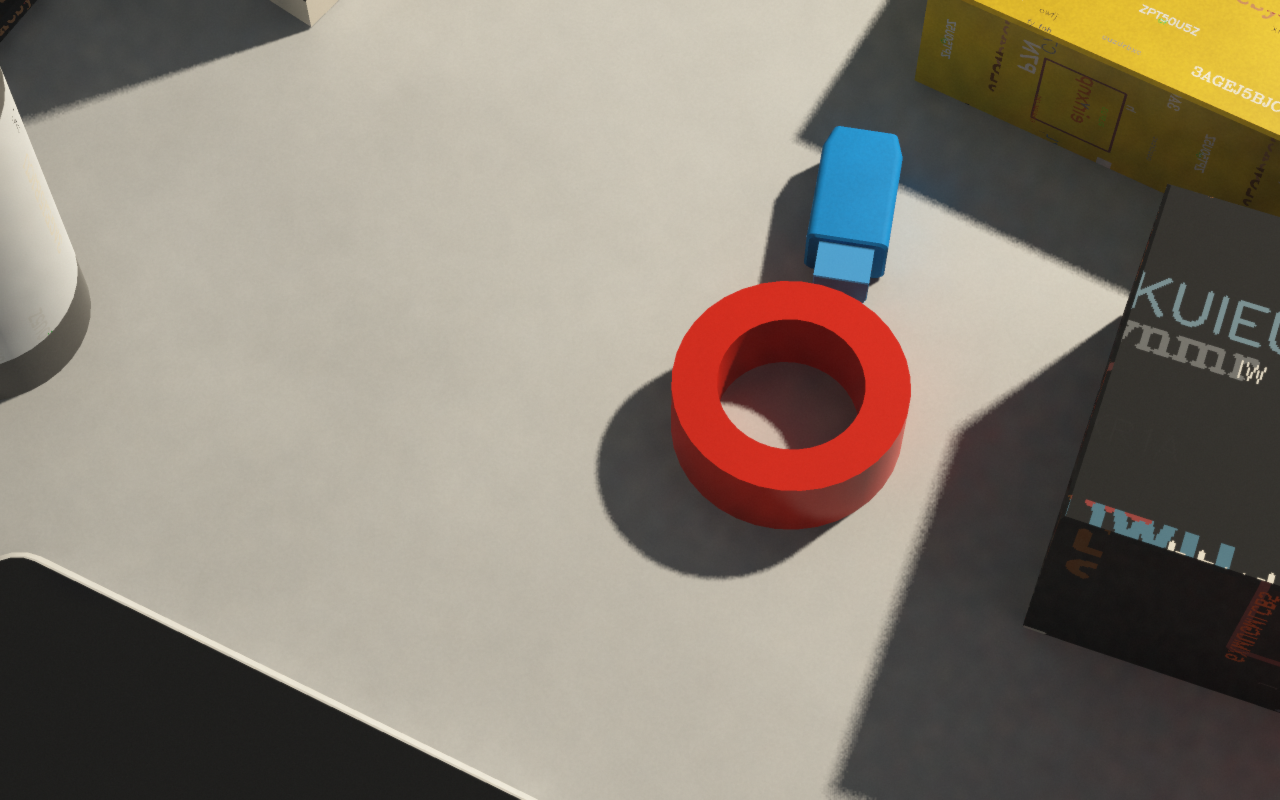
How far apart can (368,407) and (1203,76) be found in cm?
19.9

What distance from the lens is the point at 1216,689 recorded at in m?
0.498

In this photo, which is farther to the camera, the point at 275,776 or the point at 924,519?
the point at 924,519

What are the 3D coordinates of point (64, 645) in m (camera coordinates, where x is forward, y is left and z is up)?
(0.497, 0.120, -0.051)

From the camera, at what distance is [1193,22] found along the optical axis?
1.758 feet

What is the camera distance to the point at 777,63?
0.577m

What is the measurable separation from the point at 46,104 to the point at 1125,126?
255 millimetres

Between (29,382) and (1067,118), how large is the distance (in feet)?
0.802

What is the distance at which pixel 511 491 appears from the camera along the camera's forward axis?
1.714 feet

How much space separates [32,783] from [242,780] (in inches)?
1.67

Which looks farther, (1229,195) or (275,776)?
(1229,195)

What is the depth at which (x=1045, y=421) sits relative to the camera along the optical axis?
0.530 meters

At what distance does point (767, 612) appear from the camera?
1.668 ft

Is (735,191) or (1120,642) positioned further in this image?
(735,191)

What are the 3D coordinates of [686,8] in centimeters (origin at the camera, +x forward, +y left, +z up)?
(58.5, -1.1, 9.6)

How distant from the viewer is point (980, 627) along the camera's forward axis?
1.662 feet

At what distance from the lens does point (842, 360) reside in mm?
526
